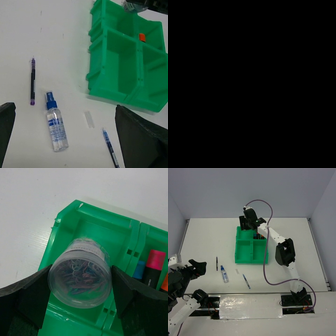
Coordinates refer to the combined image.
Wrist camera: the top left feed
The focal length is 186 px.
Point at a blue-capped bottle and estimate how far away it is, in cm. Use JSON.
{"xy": [55, 123], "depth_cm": 40.3}
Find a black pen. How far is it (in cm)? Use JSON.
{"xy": [33, 81], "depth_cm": 42.6}
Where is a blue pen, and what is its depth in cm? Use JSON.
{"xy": [111, 152], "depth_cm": 46.2}
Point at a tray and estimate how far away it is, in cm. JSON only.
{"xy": [128, 97], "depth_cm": 49.0}
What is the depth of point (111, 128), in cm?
48.9
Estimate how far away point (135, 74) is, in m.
0.49
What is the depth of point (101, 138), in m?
0.47
